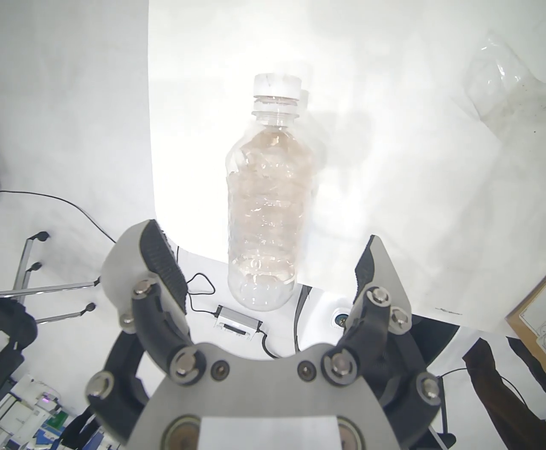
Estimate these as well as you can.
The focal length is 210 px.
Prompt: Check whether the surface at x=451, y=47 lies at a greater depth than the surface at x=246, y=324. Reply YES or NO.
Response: NO

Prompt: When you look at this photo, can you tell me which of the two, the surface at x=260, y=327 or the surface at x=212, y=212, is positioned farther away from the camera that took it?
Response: The surface at x=260, y=327

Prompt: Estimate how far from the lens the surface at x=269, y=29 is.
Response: 134 mm

